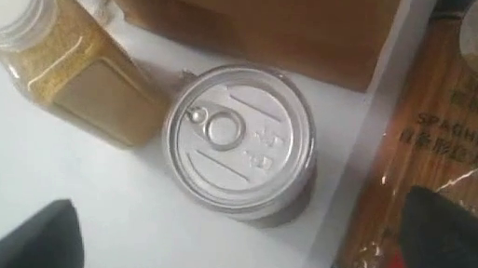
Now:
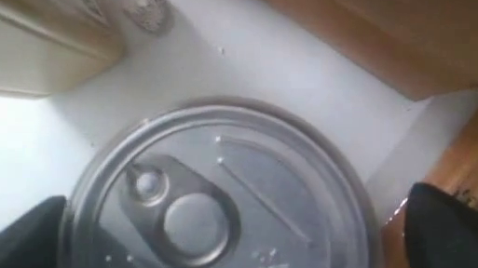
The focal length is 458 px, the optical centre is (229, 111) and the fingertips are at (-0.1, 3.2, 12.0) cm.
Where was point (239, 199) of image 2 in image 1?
[242, 111]
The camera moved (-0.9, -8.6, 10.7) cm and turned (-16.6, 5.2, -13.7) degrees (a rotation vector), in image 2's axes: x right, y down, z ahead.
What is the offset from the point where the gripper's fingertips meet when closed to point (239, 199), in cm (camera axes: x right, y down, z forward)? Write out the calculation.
In image 1: (242, 111)
Lens distortion: small
Corrected for the turn = (242, 111) rotated by (16.6, -5.2, 13.7) degrees = (216, -26)
Parallax in y = -26 − 199 = -225 px
Pixels from centre = -26 − 111 = -137 px
Depth = (focal length × move down − pixels from centre × move ahead) / parallax = (458 × (-8.6) − (-137) × 10.7) / (-225) = (-3938.8 − (-1465.9)) / (-225) = -2472.9 / (-225) = 11.0 cm
Right of the camera = (x − centre x) × depth / focal length = (239 − 229) × 11.0 / 458 = 0.2 cm
Down from the camera = (y − centre y) × depth / focal length = (199 − 111) × 11.0 / 458 = 2.1 cm
From the fingertips = (right, down, depth) − fingertips = (0.2, 2.1, 11.0) − (-0.1, 3.2, 12.0) = (0.3, -1.1, -1.0) cm
Would closing now pinch that exact spot? maybe
